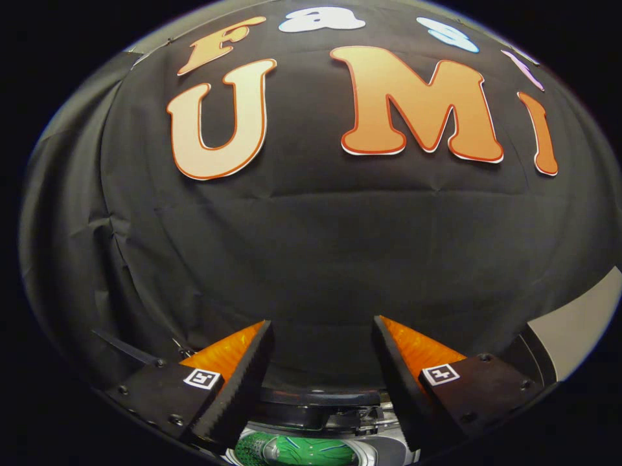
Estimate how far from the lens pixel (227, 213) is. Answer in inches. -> Approx. 17.1 in.
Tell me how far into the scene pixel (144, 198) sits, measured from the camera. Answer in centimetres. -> Approx. 45.4 cm.
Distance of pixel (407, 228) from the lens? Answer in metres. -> Approx. 0.373 m.
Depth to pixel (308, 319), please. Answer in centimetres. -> Approx. 49.1 cm.
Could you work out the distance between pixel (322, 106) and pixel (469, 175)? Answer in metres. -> Approx. 0.315 m.
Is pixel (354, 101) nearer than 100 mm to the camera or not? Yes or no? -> No.
